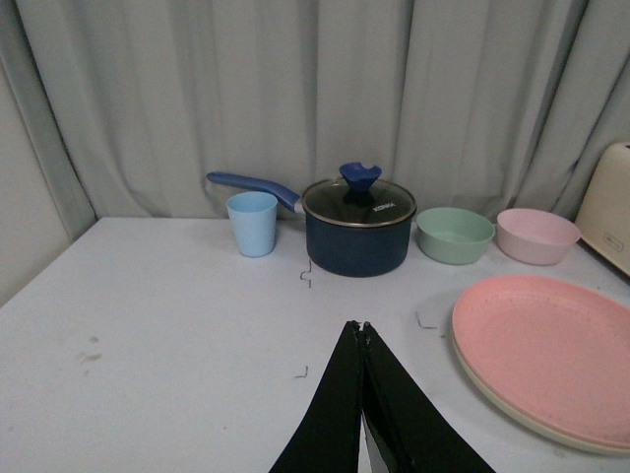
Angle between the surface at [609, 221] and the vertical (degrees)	1
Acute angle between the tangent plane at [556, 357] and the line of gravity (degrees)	89
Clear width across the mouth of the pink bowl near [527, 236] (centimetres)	11
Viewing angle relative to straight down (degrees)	60
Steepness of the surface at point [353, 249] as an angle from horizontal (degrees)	84
